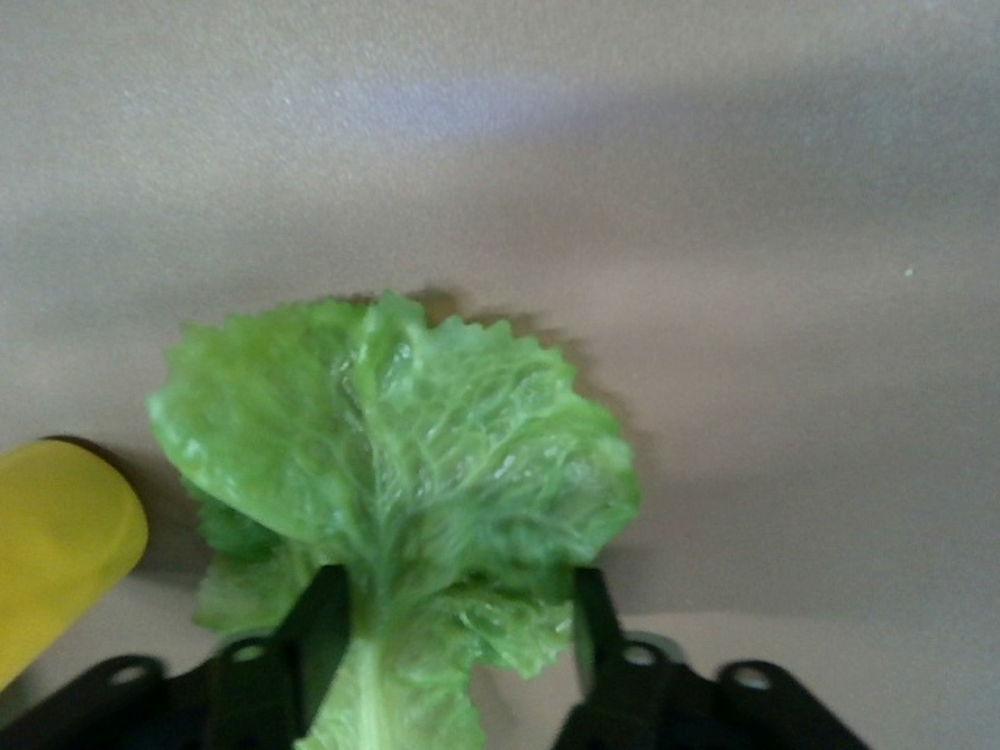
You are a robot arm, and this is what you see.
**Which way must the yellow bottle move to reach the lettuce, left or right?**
right

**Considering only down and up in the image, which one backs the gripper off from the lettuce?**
down

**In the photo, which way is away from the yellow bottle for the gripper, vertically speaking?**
down

